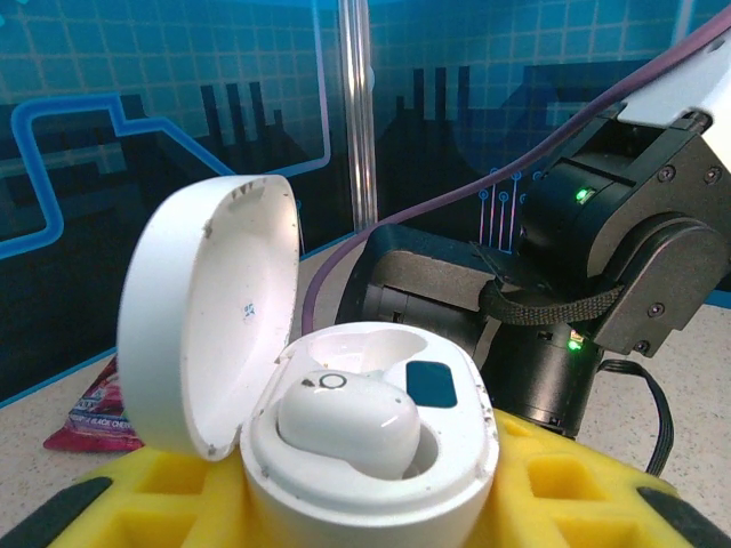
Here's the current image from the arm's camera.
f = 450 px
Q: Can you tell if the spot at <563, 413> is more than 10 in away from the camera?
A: no
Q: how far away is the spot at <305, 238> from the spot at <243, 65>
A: 309 mm
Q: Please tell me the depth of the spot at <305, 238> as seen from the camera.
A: 838 mm
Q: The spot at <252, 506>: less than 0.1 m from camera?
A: yes
